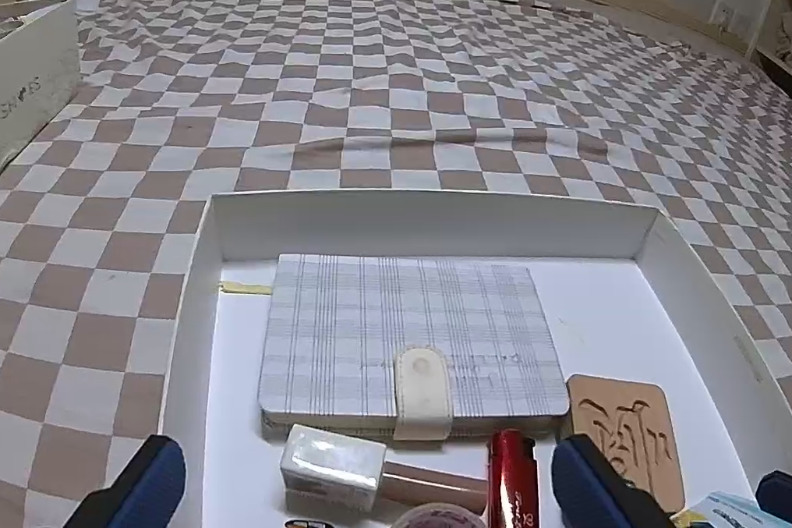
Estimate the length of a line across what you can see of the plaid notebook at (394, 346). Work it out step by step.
True size ≈ 14.8 cm
Edge pixels: (265, 342), (555, 351)
Size in the image = √((555 - 265)² + (351 - 342)²) = 290 px
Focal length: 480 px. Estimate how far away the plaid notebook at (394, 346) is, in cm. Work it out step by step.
Distance from the camera = focal length × true size / size in the image = 480 × 14.8 / 290 = 24.5 cm
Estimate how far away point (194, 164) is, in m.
0.355
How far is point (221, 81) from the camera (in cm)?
45.9
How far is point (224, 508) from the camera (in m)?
0.191
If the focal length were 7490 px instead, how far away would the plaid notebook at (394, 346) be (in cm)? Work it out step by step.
Distance from the camera = focal length × true size / size in the image = 7490 × 14.8 / 290 = 382.2 cm
